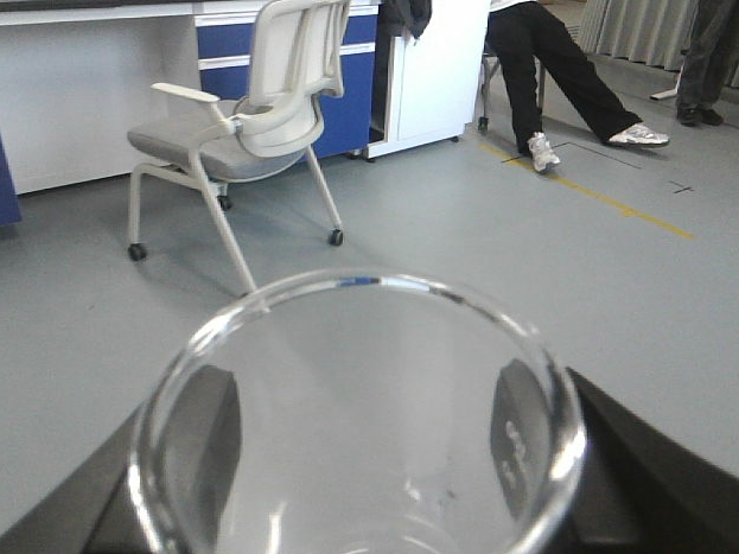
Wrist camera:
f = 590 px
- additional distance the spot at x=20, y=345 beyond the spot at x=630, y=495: 1512 millimetres
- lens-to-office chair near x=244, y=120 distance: 1495 millimetres
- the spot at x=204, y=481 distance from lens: 97 millimetres
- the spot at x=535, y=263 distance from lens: 2096 millimetres
